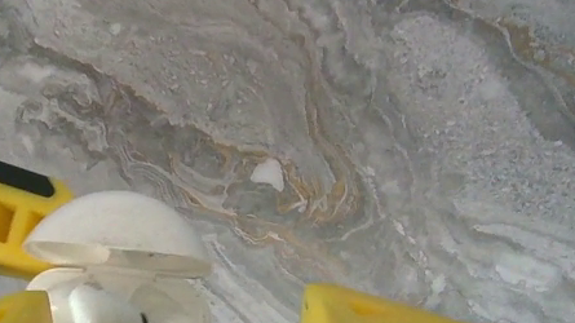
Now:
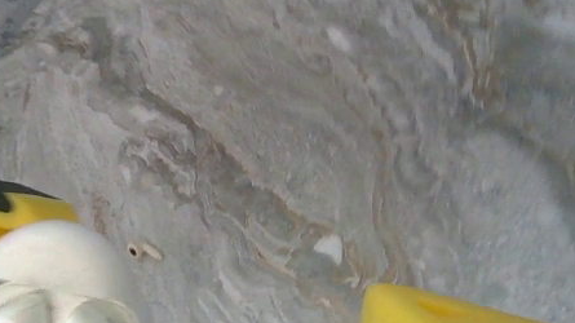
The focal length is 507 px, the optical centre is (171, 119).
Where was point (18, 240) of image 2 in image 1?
moved
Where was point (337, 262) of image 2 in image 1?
[280, 189]
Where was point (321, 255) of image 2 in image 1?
[260, 185]
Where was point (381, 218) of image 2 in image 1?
[319, 130]
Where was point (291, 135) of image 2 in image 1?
[204, 60]
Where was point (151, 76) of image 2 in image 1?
[39, 29]
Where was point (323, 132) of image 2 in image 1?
[239, 50]
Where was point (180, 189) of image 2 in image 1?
[90, 146]
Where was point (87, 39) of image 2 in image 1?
out of view
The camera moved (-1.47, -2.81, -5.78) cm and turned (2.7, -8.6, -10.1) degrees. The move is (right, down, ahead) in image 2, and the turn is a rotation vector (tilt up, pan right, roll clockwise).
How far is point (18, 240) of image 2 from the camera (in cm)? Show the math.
Match in image 1: it moved, so can't triangulate
Depth by eye ≈ 13.2 cm
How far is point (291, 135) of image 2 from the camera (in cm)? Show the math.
Match in image 1: (204, 60)
Lens distortion: small
Without the rotation = (204, 60) rotated by (-2.7, 8.6, 10.1) degrees = (289, 97)
Disparity in y = 97 - 135 = -38 px
Pixels from centre = 97 - 119 = -22 px
Depth = (focal length * move down - pixels from centre * move ahead) / disparity = (507 * (-2.81) - (-22) * (-5.78)) / (-38) = (-1424.67 - 127.16) / (-38) = -1551.83 / (-38) = 40.8 cm
